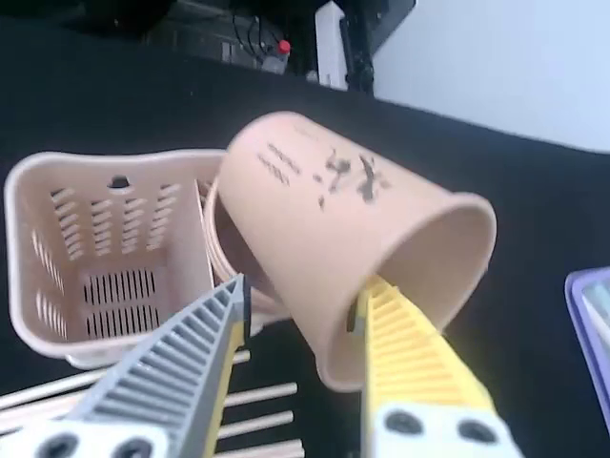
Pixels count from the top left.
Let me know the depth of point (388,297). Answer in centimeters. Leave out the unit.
11.8
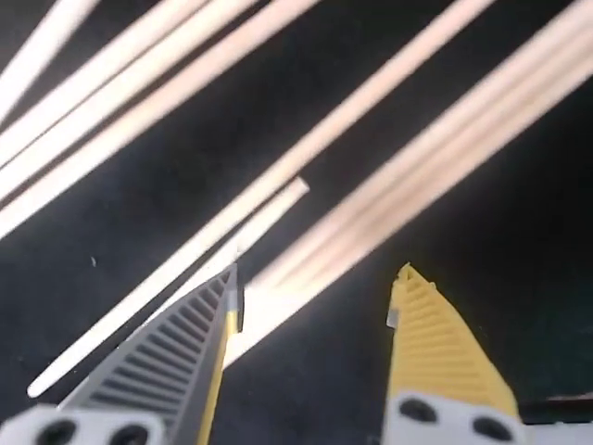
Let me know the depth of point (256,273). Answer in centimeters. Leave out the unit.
13.4
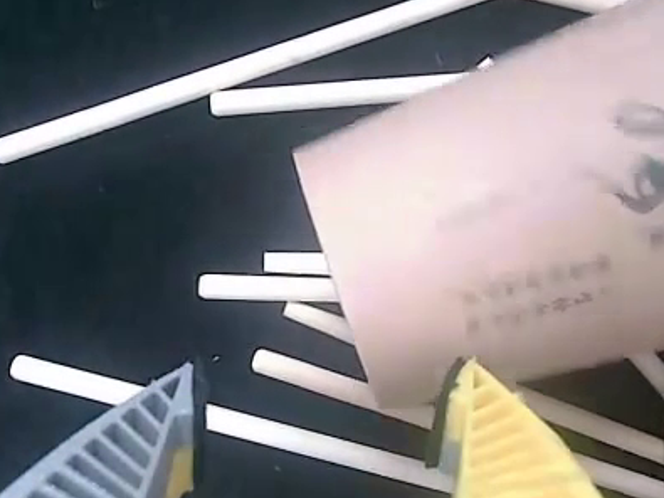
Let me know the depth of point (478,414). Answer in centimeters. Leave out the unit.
11.9
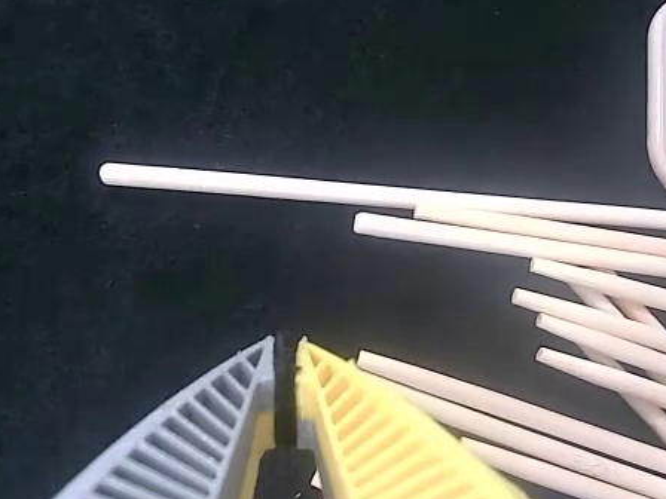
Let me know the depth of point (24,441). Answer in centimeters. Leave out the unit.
16.7
